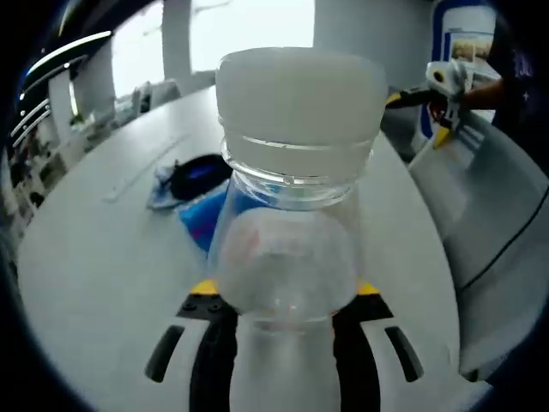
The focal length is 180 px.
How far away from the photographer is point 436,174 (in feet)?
0.876

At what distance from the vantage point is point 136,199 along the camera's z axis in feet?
0.799

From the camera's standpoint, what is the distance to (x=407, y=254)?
18.9 centimetres

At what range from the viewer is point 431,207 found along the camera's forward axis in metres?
0.268

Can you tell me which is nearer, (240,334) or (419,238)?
(240,334)

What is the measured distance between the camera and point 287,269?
68mm

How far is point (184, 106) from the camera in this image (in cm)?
73.9

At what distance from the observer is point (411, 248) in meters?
0.195

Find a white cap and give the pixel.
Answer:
(300,94)

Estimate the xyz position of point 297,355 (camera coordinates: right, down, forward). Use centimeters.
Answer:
(1.3, 13.0, 11.4)

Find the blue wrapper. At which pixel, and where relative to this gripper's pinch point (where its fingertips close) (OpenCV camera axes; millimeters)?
(204, 215), offset (-76, -37, 48)

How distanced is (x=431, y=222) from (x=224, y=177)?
0.346m

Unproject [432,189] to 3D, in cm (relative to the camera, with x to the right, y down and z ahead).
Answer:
(30.4, -2.7, 27.4)

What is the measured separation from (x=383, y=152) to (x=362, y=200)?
0.226m

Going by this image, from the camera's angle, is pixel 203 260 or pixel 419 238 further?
pixel 419 238

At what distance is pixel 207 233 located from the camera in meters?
0.175

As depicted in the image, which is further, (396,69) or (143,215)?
(396,69)

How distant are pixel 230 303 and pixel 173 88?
95.33 inches

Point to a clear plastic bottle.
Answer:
(287, 257)

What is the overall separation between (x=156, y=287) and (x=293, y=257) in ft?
0.576
